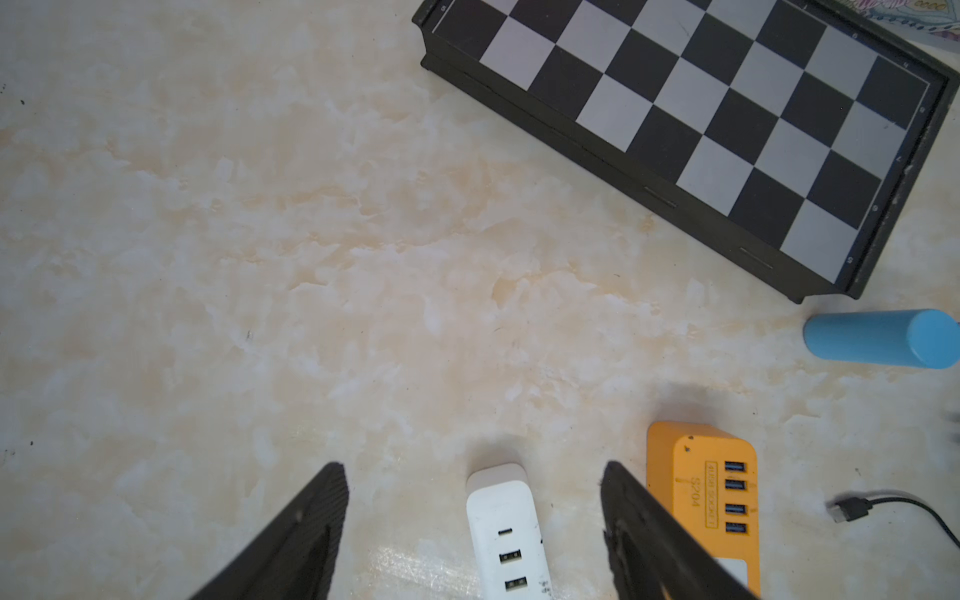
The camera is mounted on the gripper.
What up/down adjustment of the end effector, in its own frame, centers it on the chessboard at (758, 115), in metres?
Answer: up by 0.086 metres
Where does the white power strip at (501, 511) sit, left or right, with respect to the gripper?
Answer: right
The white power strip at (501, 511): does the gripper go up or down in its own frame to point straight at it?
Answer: down
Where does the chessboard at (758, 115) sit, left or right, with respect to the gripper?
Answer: right
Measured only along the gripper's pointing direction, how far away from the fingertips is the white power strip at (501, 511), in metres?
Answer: 0.058 metres
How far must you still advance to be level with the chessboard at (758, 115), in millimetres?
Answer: 170 millimetres
